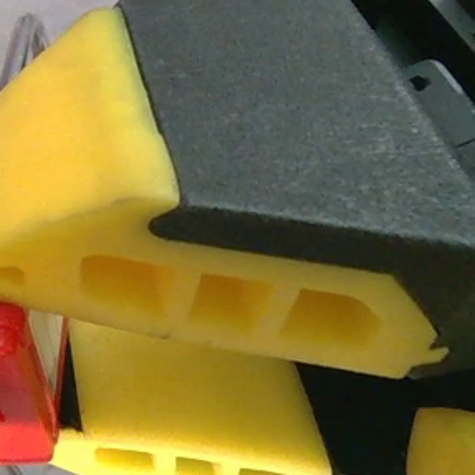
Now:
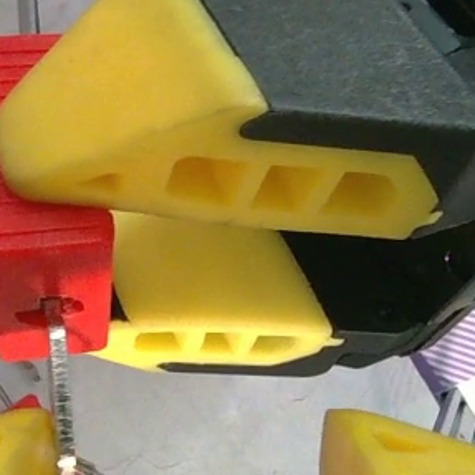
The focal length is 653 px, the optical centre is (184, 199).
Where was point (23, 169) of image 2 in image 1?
moved
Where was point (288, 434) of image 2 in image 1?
out of view
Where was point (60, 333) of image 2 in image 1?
moved
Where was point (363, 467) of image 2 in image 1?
on the gripper
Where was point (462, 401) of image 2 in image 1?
out of view
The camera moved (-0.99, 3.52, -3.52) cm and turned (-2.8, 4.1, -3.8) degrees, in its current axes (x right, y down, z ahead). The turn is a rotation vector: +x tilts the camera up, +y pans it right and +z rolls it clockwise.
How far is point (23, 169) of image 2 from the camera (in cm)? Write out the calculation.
Match in image 1: it moved, so can't triangulate
Estimated depth ≈ 8.9 cm
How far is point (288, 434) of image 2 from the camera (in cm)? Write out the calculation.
Match in image 1: out of view, so can't triangulate
Estimated depth ≈ 42.6 cm
